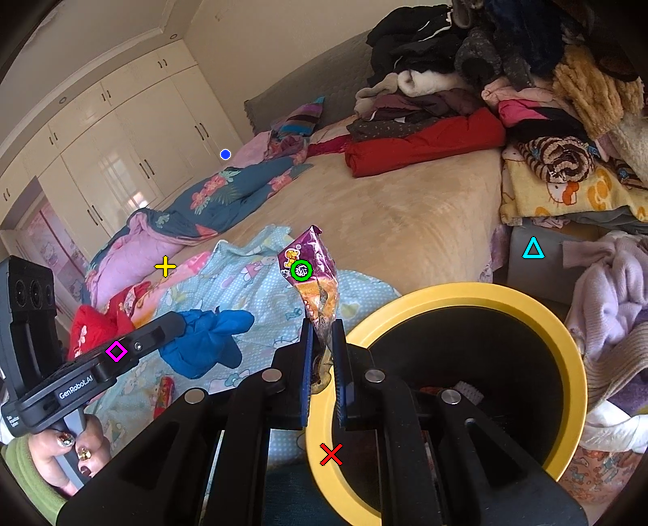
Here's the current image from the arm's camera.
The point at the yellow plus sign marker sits 1.081 meters from the camera.
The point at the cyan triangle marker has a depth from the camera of 0.488 meters.
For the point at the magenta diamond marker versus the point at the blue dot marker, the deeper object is the point at the blue dot marker.
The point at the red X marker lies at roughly 0.180 meters from the camera.
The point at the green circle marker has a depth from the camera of 0.127 meters.
